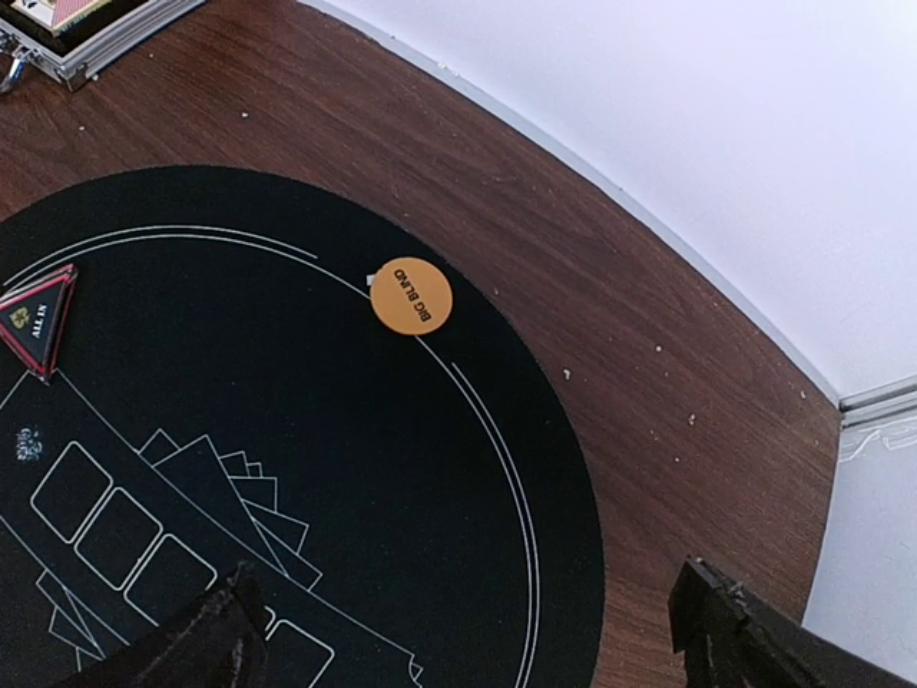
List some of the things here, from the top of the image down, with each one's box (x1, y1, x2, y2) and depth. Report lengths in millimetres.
black poker mat: [0, 168, 605, 688]; 232 mm
orange round poker button: [370, 257, 453, 335]; 280 mm

